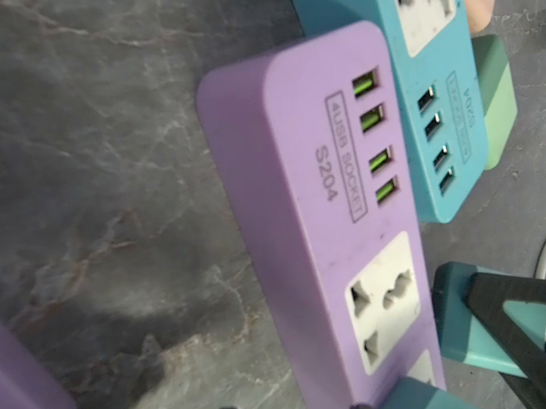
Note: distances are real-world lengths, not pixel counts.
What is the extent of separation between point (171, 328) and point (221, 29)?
0.265 feet

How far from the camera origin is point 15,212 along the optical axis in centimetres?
8.3

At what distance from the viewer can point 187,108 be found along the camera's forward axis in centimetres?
10.5

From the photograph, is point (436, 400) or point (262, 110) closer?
point (262, 110)

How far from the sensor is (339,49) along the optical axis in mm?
97

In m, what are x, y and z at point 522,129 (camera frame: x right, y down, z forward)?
(0.179, -0.050, 0.265)

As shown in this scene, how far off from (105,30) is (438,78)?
0.103m

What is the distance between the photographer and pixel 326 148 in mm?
97

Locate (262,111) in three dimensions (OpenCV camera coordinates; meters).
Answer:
(-0.002, -0.019, 0.085)

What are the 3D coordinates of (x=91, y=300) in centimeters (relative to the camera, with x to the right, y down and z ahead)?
(-4.4, 2.2, 9.4)

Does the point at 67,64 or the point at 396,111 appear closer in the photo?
the point at 67,64

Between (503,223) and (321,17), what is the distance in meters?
0.213

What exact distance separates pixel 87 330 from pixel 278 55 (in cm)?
7.7

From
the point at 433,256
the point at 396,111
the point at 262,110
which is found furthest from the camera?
the point at 433,256

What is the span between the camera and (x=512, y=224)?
271 mm

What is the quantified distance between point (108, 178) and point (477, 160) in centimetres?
13.8

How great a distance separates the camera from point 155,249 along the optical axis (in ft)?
0.338

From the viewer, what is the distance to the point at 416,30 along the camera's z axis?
11.7 cm

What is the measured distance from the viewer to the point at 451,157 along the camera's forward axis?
139mm

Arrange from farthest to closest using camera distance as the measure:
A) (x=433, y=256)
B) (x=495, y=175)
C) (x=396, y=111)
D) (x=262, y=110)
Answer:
(x=495, y=175), (x=433, y=256), (x=396, y=111), (x=262, y=110)

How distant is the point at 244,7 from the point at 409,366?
0.125 m

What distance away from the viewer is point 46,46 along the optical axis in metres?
0.084

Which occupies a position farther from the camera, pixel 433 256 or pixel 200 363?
pixel 433 256
